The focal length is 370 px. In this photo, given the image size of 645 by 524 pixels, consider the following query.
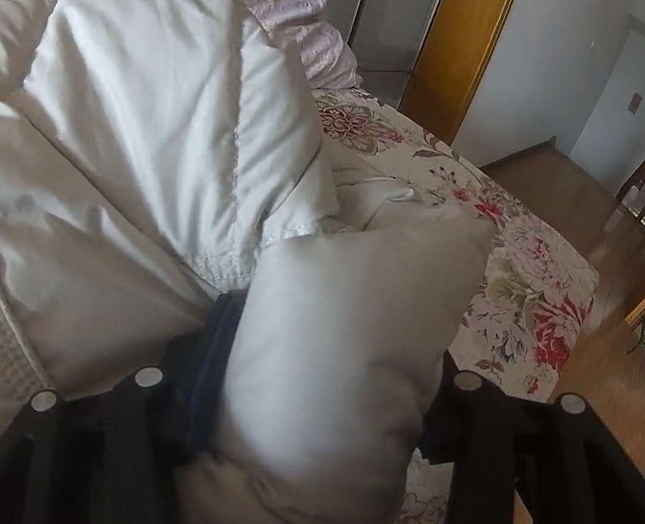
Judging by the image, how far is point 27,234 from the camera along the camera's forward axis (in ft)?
0.277

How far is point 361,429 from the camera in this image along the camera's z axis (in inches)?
2.72

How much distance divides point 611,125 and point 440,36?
354.8cm

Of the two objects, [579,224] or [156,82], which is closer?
[156,82]

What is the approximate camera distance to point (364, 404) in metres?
0.071

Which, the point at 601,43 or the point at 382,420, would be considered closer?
the point at 382,420

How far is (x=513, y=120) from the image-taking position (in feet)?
5.965

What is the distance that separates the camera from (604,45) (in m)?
2.225

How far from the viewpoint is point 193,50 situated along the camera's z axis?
0.310 ft

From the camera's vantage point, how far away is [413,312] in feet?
0.269

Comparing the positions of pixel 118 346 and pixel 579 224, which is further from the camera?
pixel 579 224

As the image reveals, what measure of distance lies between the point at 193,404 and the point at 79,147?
0.087 meters

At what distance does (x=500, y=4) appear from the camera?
1.019 metres

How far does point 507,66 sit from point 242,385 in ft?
5.824

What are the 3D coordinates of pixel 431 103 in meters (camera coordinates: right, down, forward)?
(0.476, -0.675, 1.431)

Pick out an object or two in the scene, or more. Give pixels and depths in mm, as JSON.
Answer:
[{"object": "pale grey puffer jacket", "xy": [104, 189], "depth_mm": 100}]

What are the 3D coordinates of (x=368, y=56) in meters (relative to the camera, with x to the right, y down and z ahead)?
(0.181, -0.778, 1.235)

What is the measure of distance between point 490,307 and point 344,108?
35.8 centimetres
